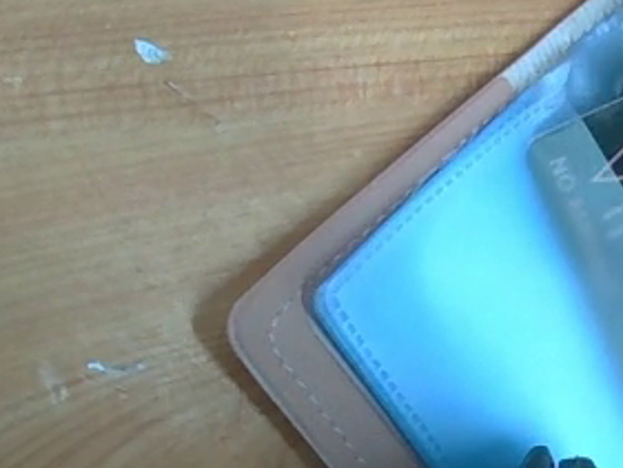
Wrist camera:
The picture puts pixel [364, 72] at a depth of 14.4 cm.
The picture puts pixel [393, 453] at a depth of 13.7 cm.
The picture puts pixel [185, 171] at a depth of 13.4 cm.
